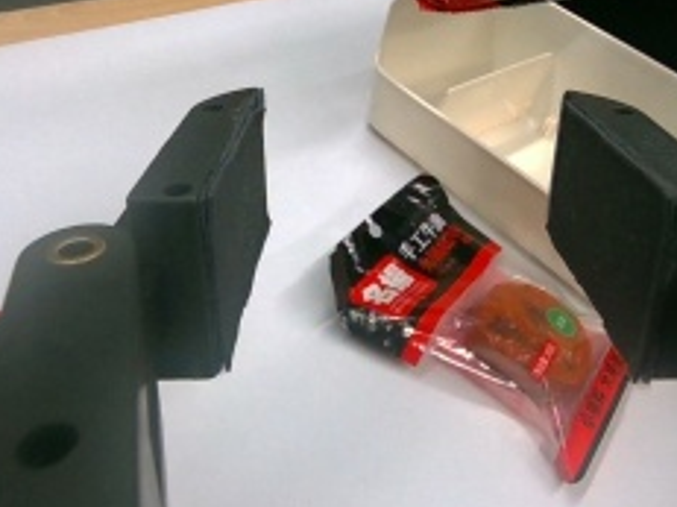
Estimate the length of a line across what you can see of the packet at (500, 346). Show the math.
Physical span: about 15.0 cm
Opposite edges: (359, 228), (602, 431)
Span in the image = sqrt((602 - 359)^2 + (431 - 228)^2) = 317 px
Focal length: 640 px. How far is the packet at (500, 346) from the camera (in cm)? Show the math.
Depth = focal length * physical span / span in the image = 640 * 15.0 / 317 = 30.3 cm
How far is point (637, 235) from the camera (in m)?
0.085
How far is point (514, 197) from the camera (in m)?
0.365
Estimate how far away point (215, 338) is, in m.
0.083
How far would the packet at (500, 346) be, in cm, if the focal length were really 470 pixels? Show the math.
Depth = focal length * physical span / span in the image = 470 * 15.0 / 317 = 22.2 cm
